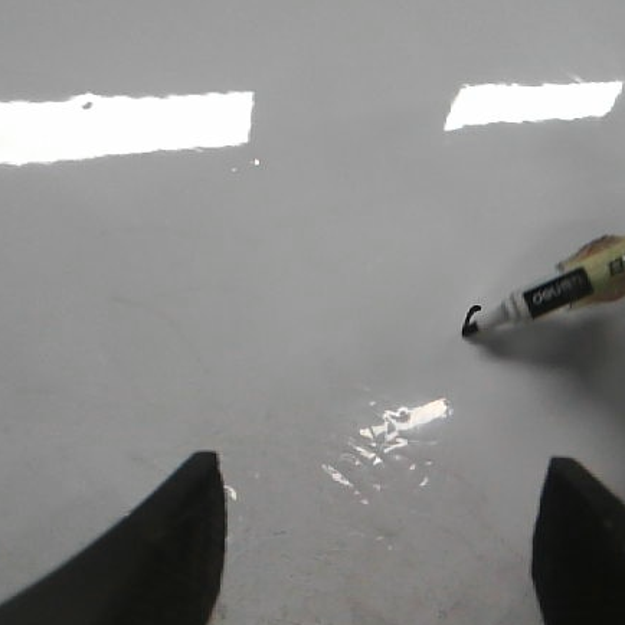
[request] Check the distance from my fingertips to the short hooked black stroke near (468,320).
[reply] 21.0 centimetres
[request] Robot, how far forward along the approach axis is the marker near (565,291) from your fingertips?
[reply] 18.5 centimetres
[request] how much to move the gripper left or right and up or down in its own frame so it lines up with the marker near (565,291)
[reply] right: 7.9 centimetres; down: 3.0 centimetres
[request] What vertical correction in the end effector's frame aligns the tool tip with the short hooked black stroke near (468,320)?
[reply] down: 4.8 centimetres
